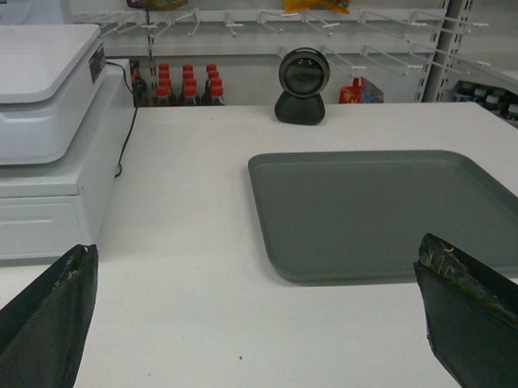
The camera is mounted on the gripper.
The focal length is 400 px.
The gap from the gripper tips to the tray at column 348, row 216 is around 43.6 cm.
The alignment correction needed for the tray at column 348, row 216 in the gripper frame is 15.8 cm to the right and 24.4 cm down.
